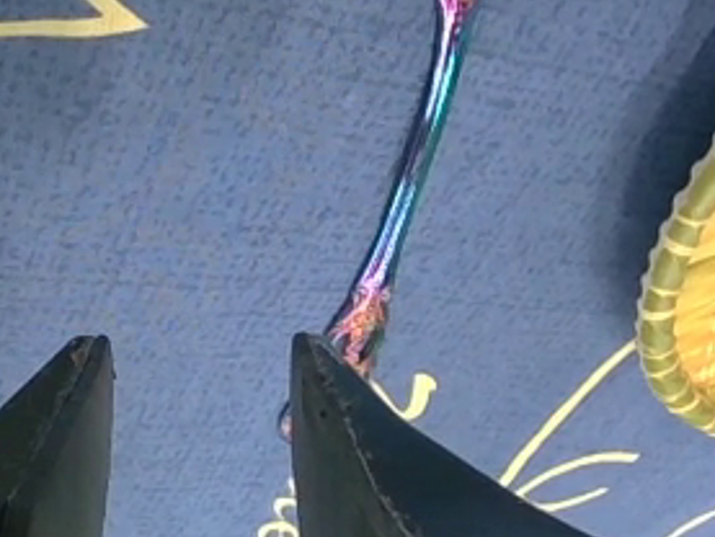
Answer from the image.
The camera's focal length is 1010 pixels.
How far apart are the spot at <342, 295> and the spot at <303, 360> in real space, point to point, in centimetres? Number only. 9.6
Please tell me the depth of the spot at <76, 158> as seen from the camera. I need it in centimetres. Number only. 17.5
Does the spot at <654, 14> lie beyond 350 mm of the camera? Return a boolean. false
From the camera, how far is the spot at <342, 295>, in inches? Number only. 9.0
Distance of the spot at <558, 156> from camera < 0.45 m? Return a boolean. true
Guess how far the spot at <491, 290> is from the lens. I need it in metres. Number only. 0.244
